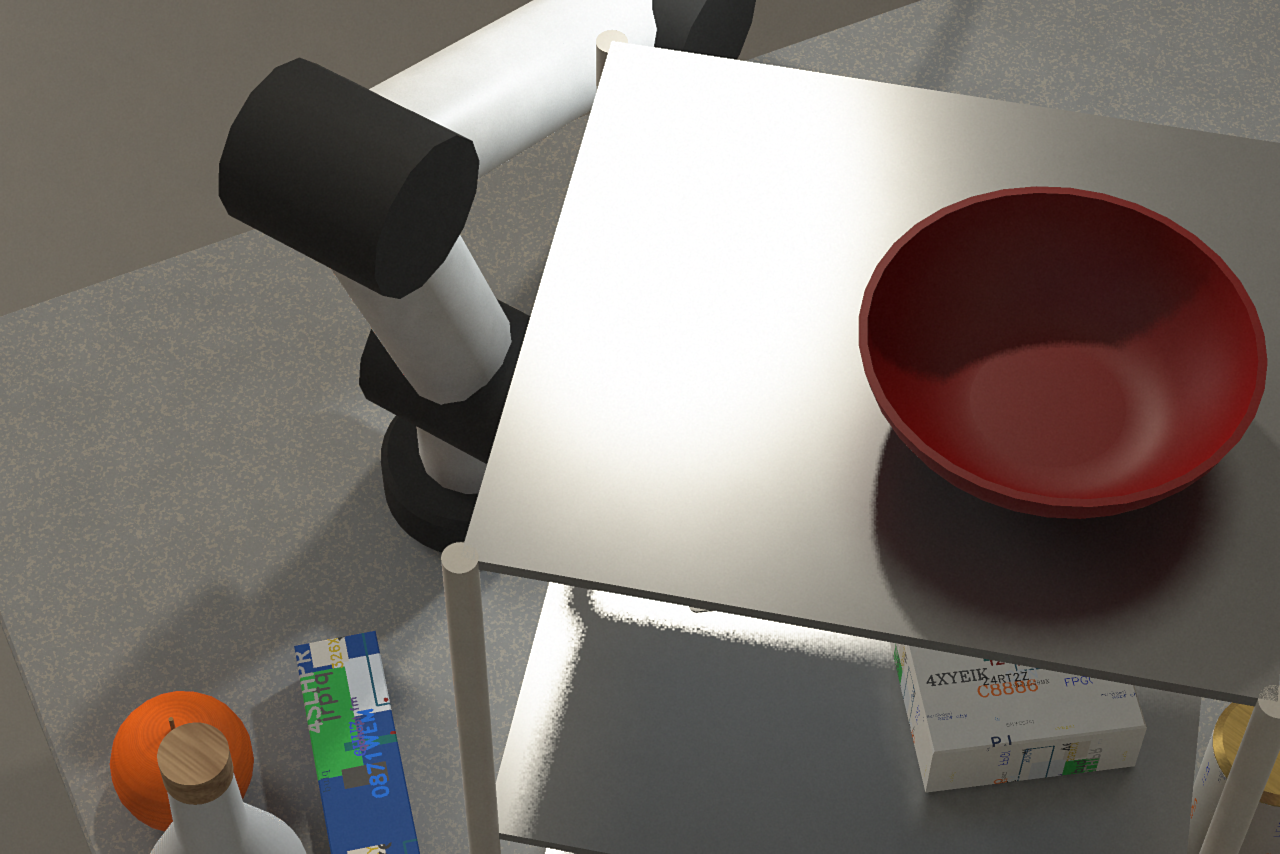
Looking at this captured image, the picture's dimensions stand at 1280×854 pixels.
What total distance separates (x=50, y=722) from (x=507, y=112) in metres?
0.446

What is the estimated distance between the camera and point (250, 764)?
1412mm

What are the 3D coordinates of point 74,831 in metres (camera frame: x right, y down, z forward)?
(-0.477, 0.341, 2.252)

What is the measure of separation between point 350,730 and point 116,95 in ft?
4.832

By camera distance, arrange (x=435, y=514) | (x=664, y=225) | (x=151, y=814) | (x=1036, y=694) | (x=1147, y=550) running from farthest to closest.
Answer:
(x=435, y=514), (x=151, y=814), (x=1036, y=694), (x=664, y=225), (x=1147, y=550)

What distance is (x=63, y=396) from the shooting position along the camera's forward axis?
5.266 feet

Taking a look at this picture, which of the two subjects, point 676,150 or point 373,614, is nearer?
point 676,150

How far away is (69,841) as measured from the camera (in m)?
2.247

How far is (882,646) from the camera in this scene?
1062 millimetres

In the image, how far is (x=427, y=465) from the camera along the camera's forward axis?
1523 mm

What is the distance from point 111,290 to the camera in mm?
1654

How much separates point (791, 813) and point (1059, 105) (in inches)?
33.35

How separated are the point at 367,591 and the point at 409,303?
0.861ft

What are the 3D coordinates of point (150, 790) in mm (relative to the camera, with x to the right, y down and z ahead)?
(-254, 188, 1383)

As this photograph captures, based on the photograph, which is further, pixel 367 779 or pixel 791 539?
pixel 367 779

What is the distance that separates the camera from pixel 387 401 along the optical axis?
147.0 cm

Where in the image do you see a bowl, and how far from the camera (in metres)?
[1061, 351], 0.909 metres

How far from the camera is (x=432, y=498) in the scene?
4.987ft
